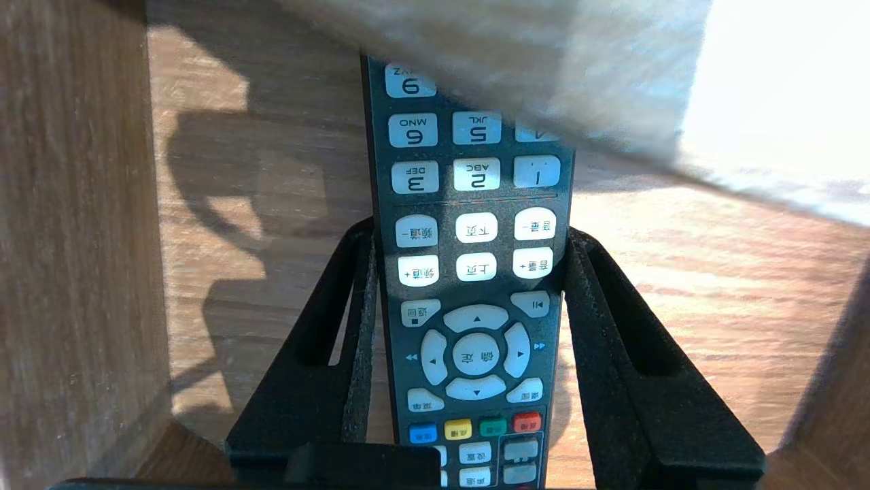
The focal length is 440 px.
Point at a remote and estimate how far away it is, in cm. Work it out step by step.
Location: (476, 320)
Opposite edges: (381, 277), (562, 263)
Size in pixels = sqrt((562 - 381)^2 + (277 - 263)^2) = 182 px
True size ≈ 5.0 cm
Depth = focal length * true size / size in pixels = 440 * 5.0 / 182 = 12.1 cm
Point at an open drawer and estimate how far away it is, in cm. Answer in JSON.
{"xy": [67, 271], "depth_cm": 9.6}
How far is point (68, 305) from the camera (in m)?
0.097
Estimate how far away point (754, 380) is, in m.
0.174
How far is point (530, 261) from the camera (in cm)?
12.1
